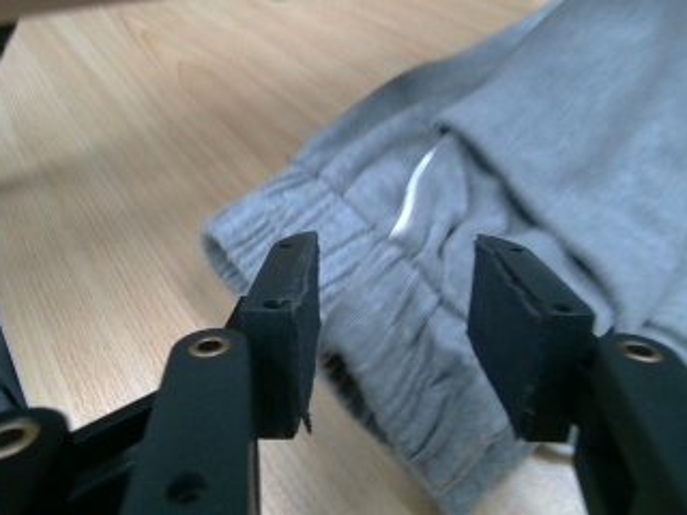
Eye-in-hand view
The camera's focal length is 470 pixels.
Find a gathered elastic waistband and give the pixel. x=269, y=219
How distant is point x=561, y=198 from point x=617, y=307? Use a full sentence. A string stretched from point x=617, y=307 to point x=561, y=198 would measure 4.5 centimeters.
